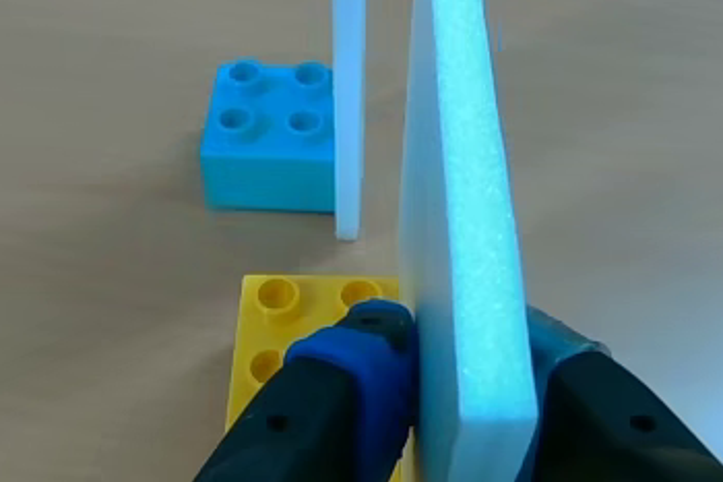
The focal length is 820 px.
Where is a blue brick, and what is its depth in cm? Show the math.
Position in the image: (267, 143)
Edges: (267, 67), (267, 207)
Apparent span = 207 − 67 = 140 px
Actual span ≈ 3.5 cm
Distance from the camera = focal length × actual span / apparent span = 820 × 3.5 / 140 = 20.5 cm
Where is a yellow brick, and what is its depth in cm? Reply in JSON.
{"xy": [286, 309], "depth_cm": 16.0}
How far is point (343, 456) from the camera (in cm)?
10.1
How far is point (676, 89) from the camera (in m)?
0.23
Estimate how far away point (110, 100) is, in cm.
21.8
